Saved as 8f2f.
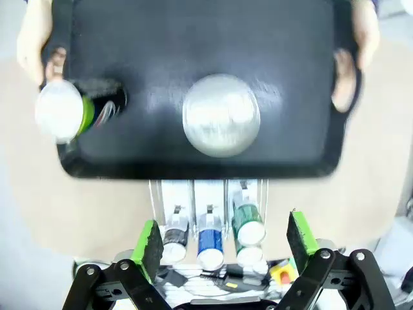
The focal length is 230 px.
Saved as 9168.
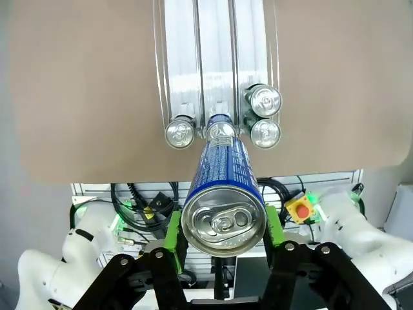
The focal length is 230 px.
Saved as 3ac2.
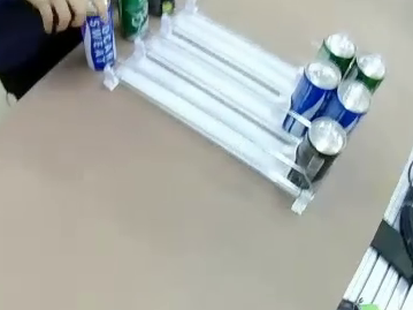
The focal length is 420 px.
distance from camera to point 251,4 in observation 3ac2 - 80 cm
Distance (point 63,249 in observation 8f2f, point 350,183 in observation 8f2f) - 84 cm
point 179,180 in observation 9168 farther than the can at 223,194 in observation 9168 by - 43 cm
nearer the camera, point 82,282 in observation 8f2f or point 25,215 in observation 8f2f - point 82,282 in observation 8f2f
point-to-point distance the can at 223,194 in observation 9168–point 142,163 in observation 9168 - 45 cm
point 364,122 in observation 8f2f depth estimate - 47 cm
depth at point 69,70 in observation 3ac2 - 69 cm
